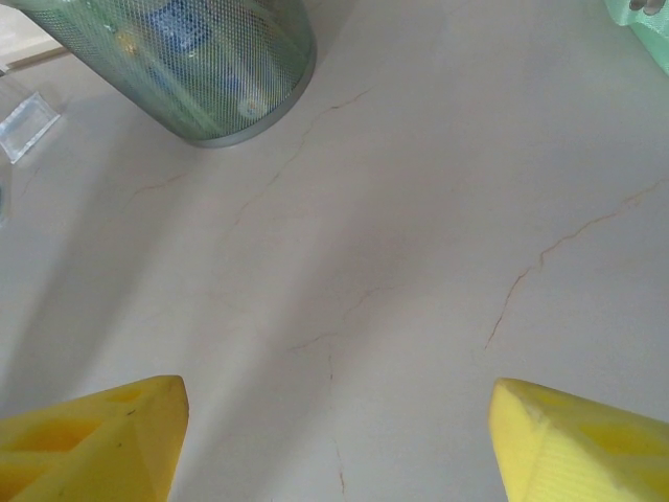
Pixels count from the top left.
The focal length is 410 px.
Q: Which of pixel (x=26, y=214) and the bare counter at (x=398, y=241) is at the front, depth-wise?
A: The bare counter at (x=398, y=241).
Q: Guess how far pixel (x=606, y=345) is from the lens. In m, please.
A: 0.281 m.
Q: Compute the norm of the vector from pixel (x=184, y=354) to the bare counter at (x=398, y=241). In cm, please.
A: 22.8 cm.
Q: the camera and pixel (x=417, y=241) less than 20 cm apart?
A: No.
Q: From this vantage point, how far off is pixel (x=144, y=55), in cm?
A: 34.6 cm.
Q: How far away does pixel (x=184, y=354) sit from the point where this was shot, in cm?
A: 39.0 cm.
